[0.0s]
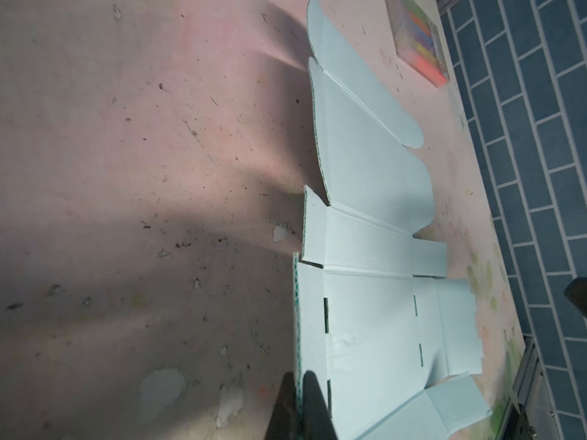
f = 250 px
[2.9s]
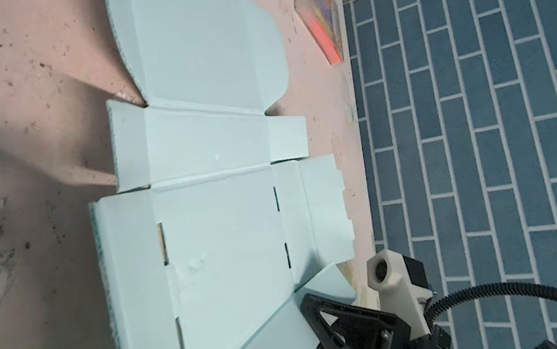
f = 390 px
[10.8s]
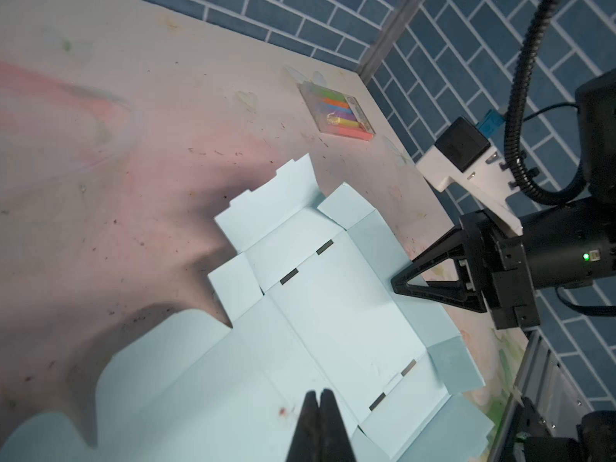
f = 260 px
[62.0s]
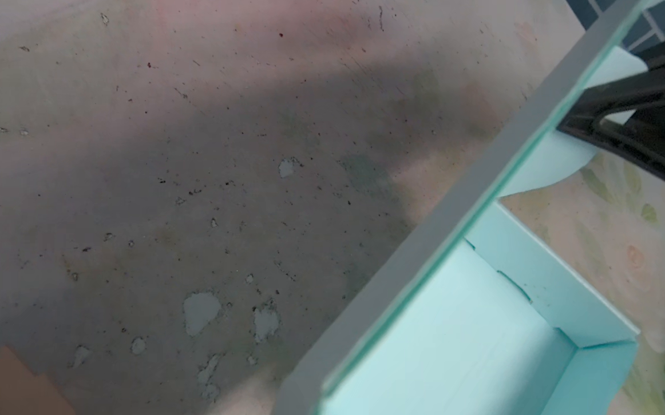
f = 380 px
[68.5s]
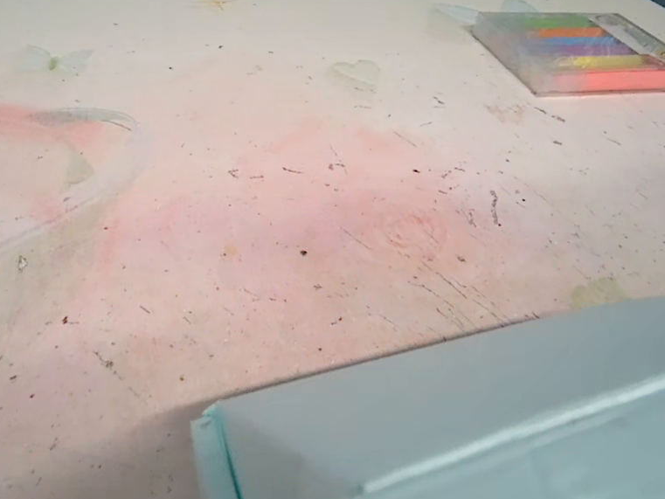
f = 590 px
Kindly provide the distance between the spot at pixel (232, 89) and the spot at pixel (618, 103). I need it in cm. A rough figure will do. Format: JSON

{"estimate_cm": 28}

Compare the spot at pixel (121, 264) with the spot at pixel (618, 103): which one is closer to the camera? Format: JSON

{"estimate": "spot at pixel (121, 264)"}

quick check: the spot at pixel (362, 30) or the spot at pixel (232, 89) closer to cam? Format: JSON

{"estimate": "spot at pixel (232, 89)"}

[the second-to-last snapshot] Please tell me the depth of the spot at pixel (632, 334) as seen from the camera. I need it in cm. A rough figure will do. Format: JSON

{"estimate_cm": 25}

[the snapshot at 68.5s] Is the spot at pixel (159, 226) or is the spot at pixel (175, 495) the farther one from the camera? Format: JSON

{"estimate": "spot at pixel (159, 226)"}

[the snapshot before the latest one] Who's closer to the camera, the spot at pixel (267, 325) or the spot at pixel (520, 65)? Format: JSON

{"estimate": "spot at pixel (267, 325)"}

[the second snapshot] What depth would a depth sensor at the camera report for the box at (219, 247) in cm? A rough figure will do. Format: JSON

{"estimate_cm": 24}

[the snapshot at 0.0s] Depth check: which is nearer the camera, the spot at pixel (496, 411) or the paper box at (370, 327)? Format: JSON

{"estimate": "paper box at (370, 327)"}

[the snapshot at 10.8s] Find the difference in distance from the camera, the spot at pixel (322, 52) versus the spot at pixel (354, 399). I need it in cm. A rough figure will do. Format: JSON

{"estimate_cm": 42}

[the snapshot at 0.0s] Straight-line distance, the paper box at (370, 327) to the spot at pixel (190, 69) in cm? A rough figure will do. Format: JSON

{"estimate_cm": 20}

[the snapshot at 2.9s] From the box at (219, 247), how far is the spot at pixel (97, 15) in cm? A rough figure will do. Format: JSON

{"estimate_cm": 14}

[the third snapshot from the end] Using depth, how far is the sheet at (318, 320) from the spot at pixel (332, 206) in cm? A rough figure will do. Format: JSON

{"estimate_cm": 10}

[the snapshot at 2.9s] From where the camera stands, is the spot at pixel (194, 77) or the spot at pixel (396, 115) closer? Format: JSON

{"estimate": "spot at pixel (194, 77)"}

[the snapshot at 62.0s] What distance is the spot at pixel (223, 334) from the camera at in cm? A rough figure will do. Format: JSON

{"estimate_cm": 20}

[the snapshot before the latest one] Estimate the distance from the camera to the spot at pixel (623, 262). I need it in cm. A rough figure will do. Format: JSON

{"estimate_cm": 40}

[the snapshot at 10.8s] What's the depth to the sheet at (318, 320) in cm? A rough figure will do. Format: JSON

{"estimate_cm": 24}

